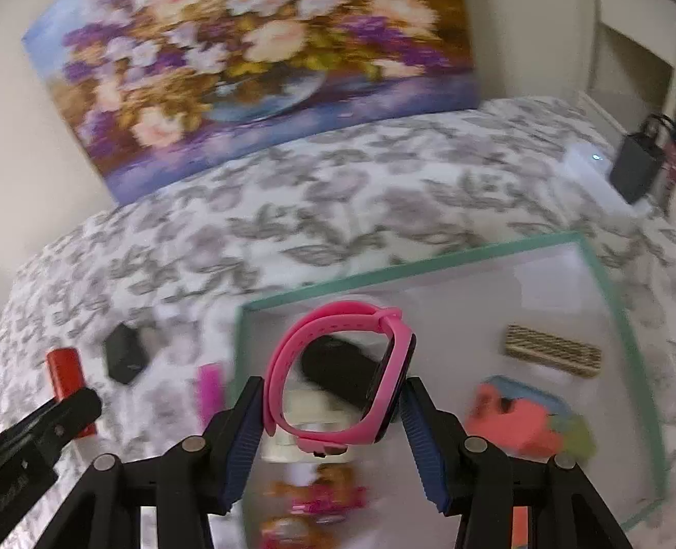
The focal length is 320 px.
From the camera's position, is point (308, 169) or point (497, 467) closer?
point (497, 467)

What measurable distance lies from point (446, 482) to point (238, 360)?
0.18m

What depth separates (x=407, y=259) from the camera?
26.1 centimetres

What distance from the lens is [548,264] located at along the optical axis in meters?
0.23

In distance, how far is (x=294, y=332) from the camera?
0.12 m

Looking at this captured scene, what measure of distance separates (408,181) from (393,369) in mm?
251

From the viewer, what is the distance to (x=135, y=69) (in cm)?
29.4

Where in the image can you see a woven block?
(550, 352)

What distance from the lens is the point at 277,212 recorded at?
330 millimetres

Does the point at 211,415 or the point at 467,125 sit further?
the point at 467,125

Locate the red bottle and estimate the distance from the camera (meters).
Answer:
(64, 375), 0.115 meters

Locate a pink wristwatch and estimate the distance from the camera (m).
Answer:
(284,365), 0.116 m

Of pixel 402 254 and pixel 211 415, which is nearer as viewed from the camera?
pixel 211 415

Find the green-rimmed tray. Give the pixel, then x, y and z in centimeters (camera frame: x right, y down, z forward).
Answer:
(377, 277), at (2.9, 0.2, 23.3)

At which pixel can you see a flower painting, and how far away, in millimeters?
[248, 51], 309 millimeters

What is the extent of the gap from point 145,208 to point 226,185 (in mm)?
158

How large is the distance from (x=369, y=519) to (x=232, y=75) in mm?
474

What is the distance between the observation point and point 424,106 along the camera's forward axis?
14.73 inches

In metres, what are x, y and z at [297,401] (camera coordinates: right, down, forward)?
(-0.026, 0.080, 0.189)

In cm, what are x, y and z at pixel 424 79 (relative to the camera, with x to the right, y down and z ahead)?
(11.3, -25.6, 34.6)

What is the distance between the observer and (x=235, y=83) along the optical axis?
33.8 cm

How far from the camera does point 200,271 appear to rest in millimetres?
310
